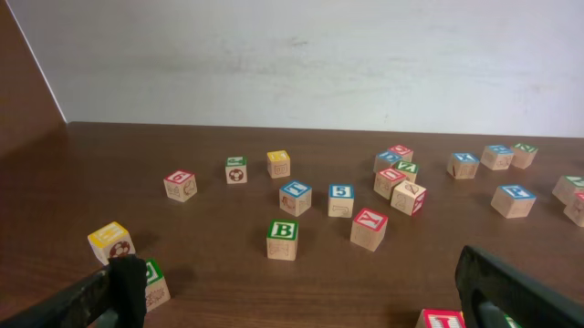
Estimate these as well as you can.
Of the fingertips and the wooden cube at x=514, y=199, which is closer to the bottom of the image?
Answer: The fingertips.
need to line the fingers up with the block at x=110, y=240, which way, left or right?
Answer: Left.
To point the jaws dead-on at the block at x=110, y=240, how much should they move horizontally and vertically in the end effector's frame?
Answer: Left 0.184 metres and down 0.129 metres.
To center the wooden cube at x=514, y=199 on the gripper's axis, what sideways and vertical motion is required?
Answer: Right 0.275 metres and down 0.127 metres.
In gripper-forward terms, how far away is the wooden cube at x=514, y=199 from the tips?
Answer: 0.237 metres.
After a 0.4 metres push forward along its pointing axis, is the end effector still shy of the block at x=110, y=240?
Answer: Nope.
